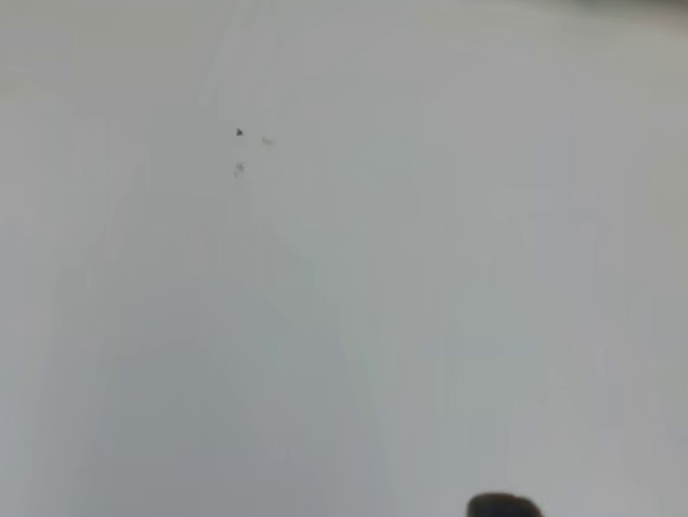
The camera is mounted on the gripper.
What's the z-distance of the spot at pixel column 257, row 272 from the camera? 0.530 meters
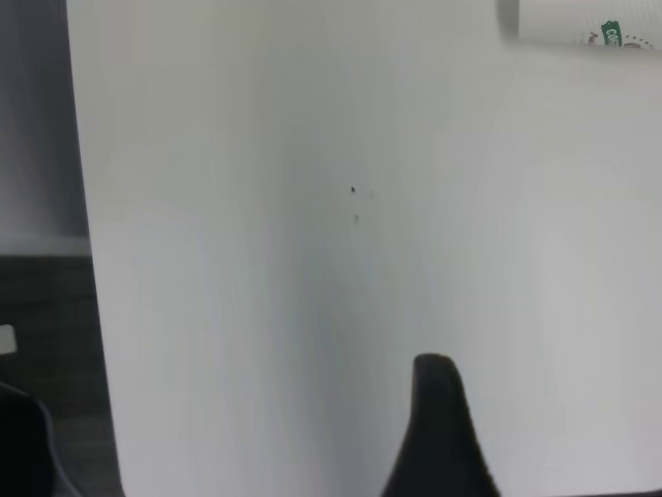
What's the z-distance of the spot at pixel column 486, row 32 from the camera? 0.471 meters
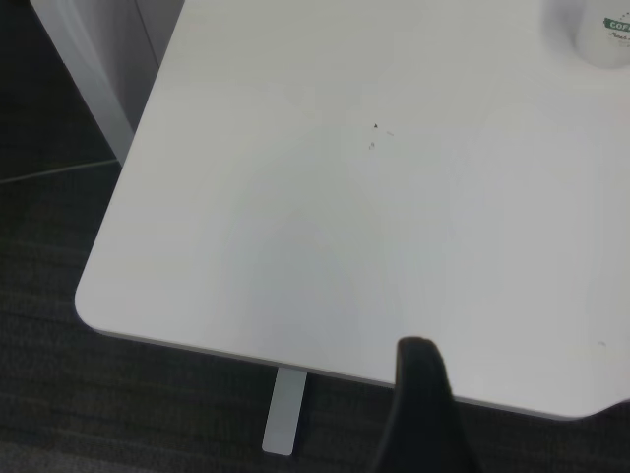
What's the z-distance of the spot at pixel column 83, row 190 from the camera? 1.648 meters
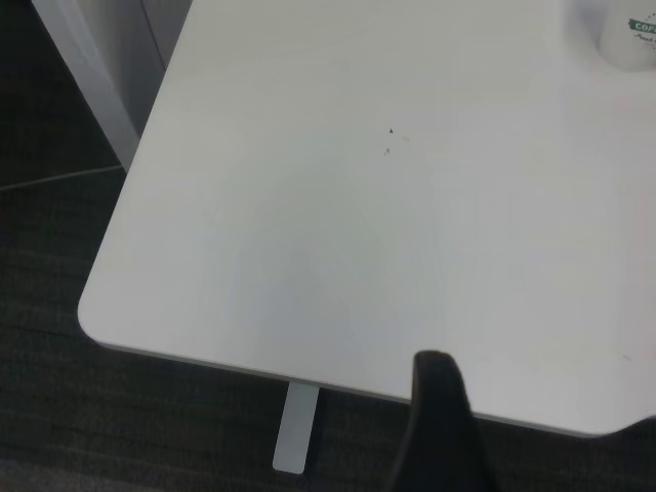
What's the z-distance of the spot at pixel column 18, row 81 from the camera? 1.837 meters
